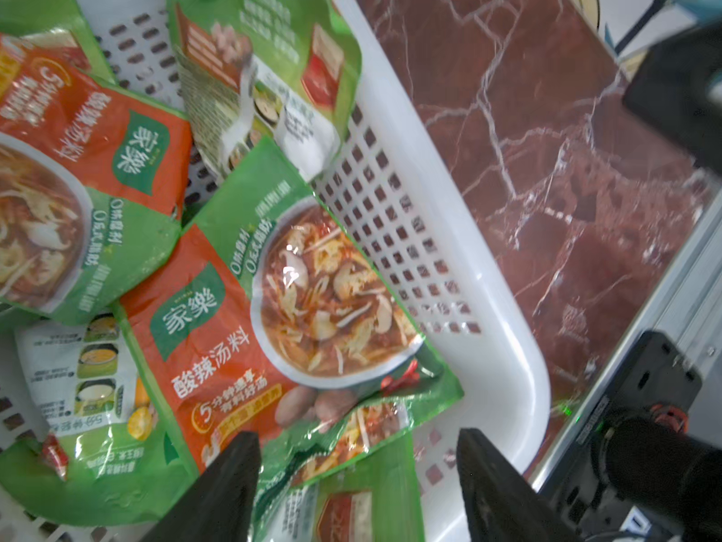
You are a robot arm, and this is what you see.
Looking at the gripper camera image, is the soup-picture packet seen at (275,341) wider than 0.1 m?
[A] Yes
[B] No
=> A
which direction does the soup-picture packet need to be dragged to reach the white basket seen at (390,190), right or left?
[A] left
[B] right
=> B
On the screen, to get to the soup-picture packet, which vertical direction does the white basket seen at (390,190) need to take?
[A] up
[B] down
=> B
